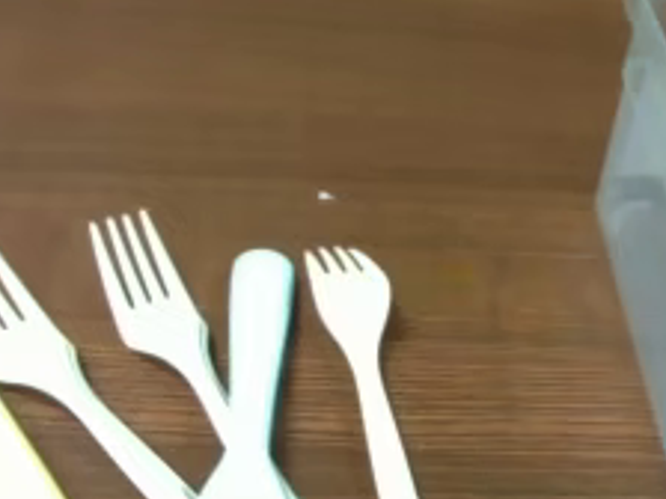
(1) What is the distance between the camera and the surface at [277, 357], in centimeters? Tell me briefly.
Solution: 31.9 centimeters, roughly.
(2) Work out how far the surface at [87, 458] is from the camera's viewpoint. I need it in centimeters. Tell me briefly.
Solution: Somewhere near 29.4 centimeters.
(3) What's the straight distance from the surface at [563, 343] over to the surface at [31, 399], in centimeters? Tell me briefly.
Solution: Looks like 17.8 centimeters.
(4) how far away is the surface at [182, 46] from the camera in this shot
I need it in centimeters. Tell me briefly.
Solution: Around 49.4 centimeters.
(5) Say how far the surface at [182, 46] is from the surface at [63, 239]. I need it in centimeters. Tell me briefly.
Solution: Estimated: 15.8 centimeters.
